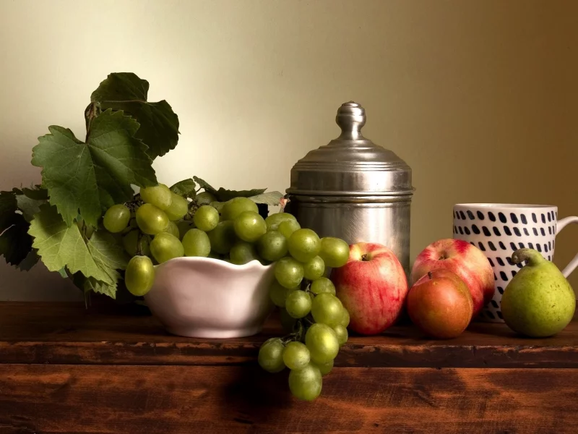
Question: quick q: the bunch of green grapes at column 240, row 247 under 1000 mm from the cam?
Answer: Yes

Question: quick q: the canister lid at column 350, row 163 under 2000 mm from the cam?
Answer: Yes

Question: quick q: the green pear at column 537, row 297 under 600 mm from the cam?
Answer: No

